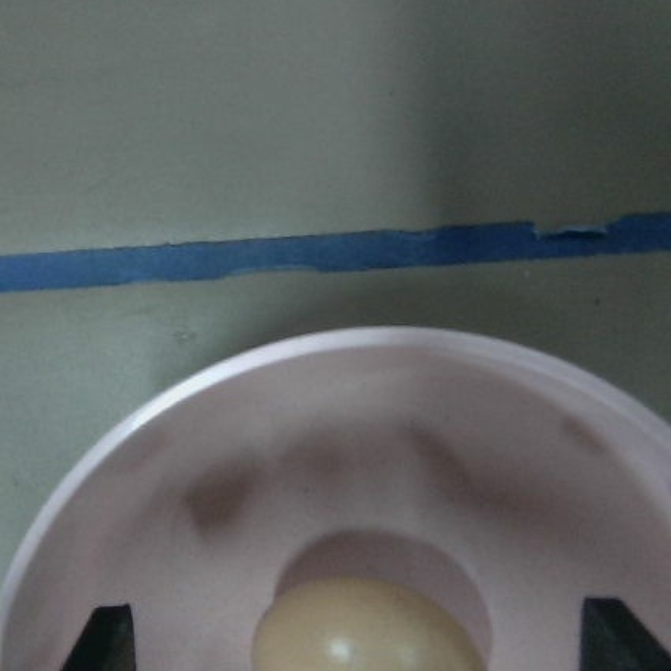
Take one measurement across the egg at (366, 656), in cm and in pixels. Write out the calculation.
Real size ≈ 5.4 cm
Opposite edges: (253, 656), (477, 656)
Size in the image = 477 - 253 = 224 px
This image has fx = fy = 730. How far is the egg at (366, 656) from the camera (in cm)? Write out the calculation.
Depth = focal length · real size / size in the image = 730 · 5.4 / 224 = 17.6 cm
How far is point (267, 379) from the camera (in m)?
0.171
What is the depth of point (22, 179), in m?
0.194
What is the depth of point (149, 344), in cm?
19.7
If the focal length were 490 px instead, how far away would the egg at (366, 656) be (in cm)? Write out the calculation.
Depth = focal length · real size / size in the image = 490 · 5.4 / 224 = 11.8 cm
